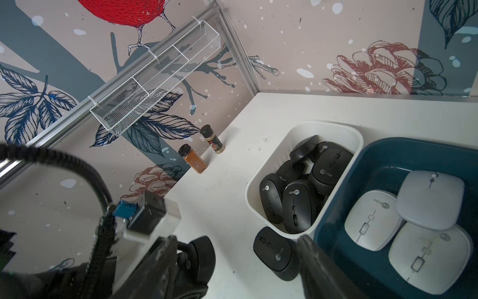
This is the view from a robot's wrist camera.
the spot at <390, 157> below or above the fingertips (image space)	above
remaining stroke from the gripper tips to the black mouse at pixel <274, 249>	13.2 centimeters
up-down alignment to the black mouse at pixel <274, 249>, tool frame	down 20.0 centimeters
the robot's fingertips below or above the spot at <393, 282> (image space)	above
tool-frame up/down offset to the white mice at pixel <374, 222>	down 12.2 centimeters
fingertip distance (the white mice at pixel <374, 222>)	26.9 centimeters
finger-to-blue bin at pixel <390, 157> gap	34.4 centimeters
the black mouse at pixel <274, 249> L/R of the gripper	right
